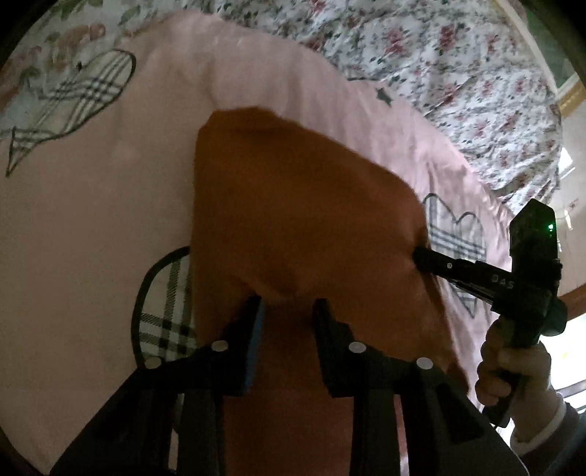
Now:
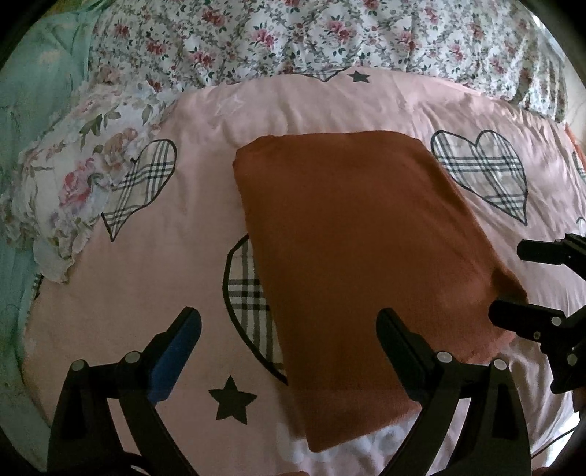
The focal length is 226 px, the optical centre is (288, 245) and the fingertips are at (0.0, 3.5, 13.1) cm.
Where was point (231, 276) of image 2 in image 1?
[146, 309]
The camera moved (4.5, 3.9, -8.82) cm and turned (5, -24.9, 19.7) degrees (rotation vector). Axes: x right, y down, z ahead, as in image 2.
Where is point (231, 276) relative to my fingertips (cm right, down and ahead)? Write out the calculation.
Match in image 1: (146, 309)
Lens distortion: too large to triangulate
Depth by eye ≈ 22.2 cm
Right of the camera ≈ -5.7 cm
Down from the camera ≈ 3.2 cm
Offset = (right, down, depth) - fingertips = (-5.7, 3.2, 22.2) - (0.0, 3.5, 13.1) = (-5.7, -0.3, 9.1) cm
Would the fingertips close on that exact spot? no
